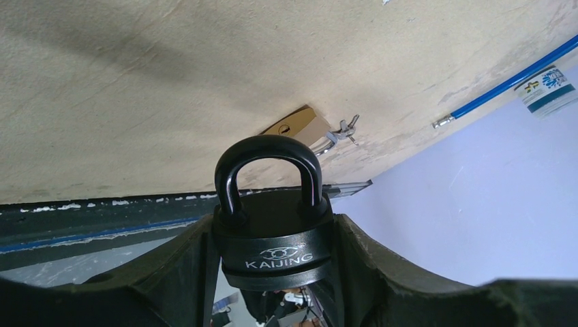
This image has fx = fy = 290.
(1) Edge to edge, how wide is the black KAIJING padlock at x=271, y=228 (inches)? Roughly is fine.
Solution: 2
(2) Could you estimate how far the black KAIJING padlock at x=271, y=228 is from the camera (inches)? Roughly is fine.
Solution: 5
